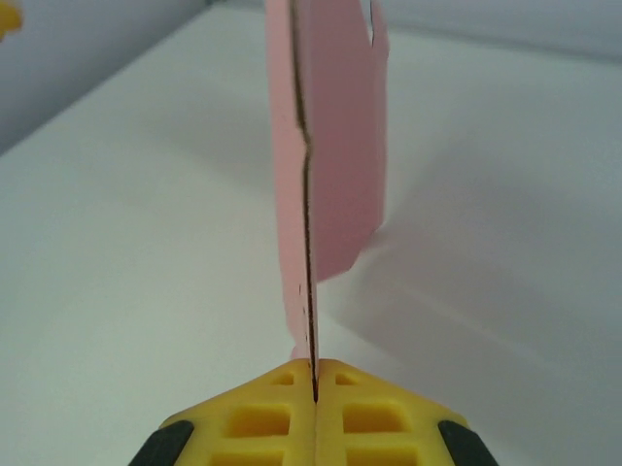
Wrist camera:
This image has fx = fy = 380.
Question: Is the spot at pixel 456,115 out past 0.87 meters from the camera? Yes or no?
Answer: no

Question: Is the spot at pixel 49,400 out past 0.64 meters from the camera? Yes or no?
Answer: no

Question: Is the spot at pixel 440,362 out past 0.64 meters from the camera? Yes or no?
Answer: no

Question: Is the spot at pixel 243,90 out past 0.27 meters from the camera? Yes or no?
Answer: yes

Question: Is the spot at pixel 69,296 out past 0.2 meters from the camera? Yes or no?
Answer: yes

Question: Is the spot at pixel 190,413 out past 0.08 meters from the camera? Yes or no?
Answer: no

